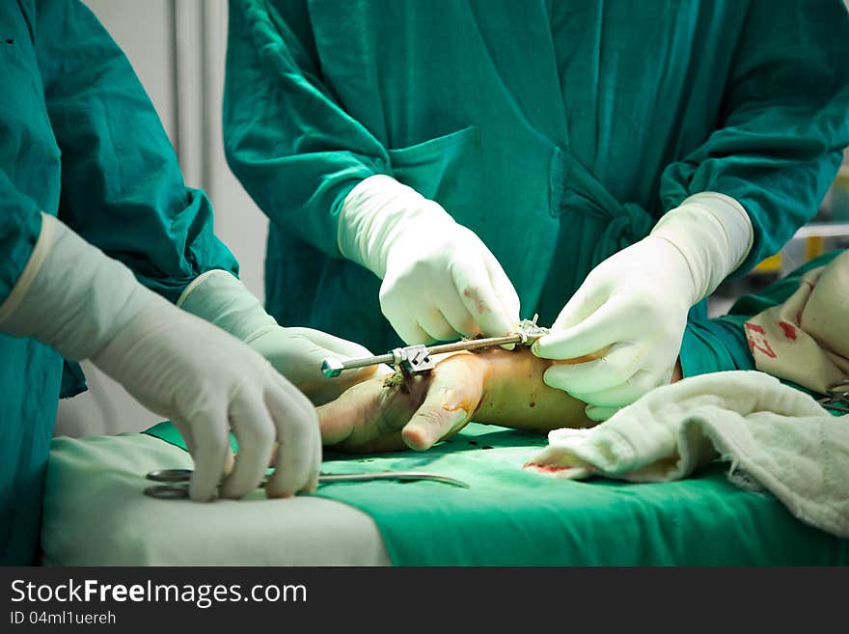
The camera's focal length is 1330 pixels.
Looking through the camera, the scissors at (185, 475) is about 85 centimeters away.
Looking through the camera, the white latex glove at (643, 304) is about 103 centimeters away.
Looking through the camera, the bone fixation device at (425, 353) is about 99 centimeters away.
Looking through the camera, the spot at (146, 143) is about 105 centimeters away.
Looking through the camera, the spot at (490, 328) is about 105 centimeters away.
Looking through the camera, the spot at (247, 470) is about 81 centimeters away.
